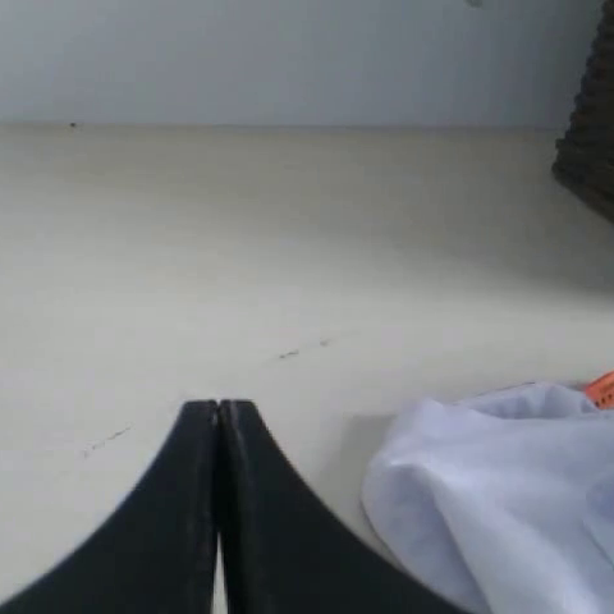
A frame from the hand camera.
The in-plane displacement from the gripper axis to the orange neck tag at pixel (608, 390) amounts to 203 millimetres to the right and 99 millimetres down.
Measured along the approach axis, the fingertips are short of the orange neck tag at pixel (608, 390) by 189 millimetres.
